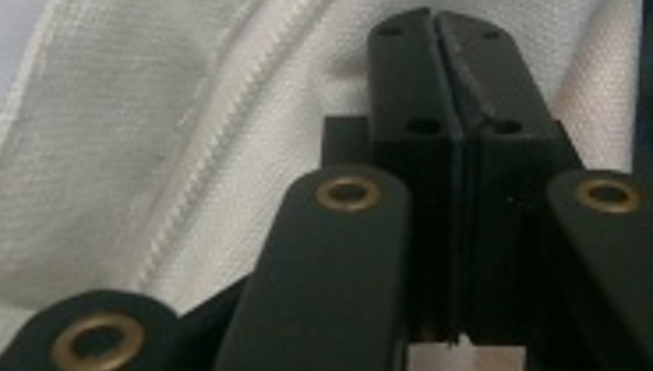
**Question:** How much farther off is pixel 573,12 than pixel 100,298?
**Answer:** around 4 cm

**Question:** What's the range from the camera to pixel 591,270?
**Answer:** around 7 cm

**Question:** How far away does pixel 234,153 sit from the point where this was shot?
**Answer:** around 12 cm

**Question:** What's the straight distance from pixel 234,153 over to pixel 573,12?
**Answer:** around 6 cm

**Question:** what's the real distance pixel 591,270 to pixel 100,298
**Answer:** around 4 cm

**Question:** Given pixel 552,245 and pixel 206,118, return the one closer to the camera.
**Answer:** pixel 552,245

**Question:** Quick one: depth of pixel 608,51?
**Answer:** around 12 cm

